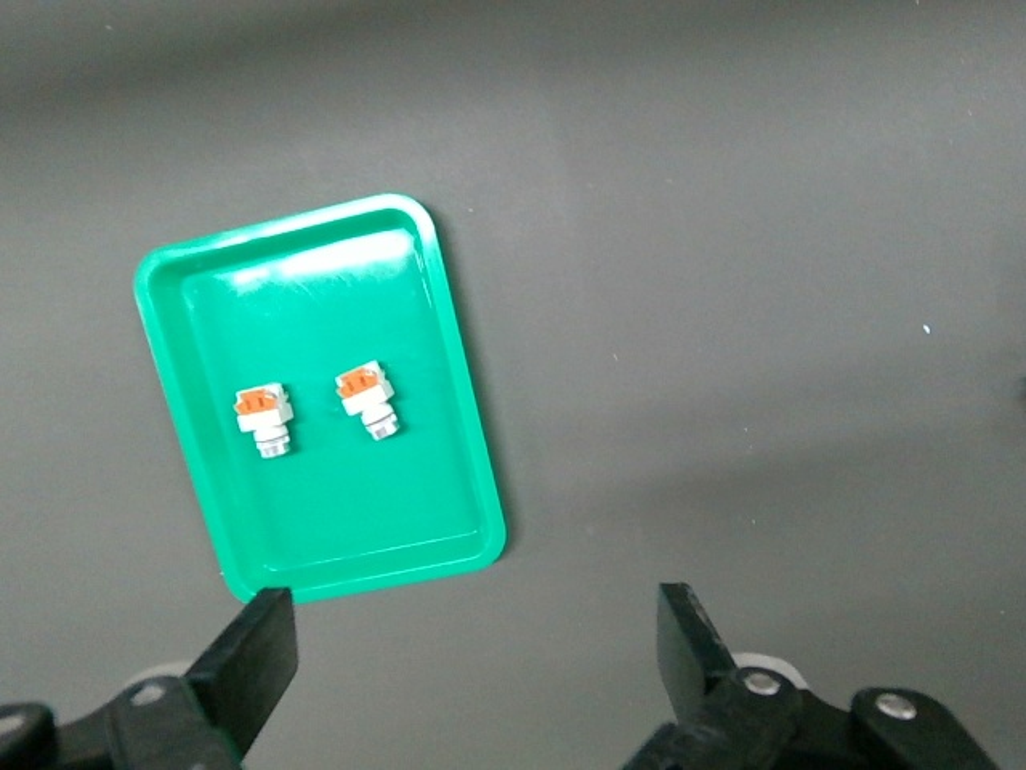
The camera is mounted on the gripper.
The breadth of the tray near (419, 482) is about 26.4 cm.
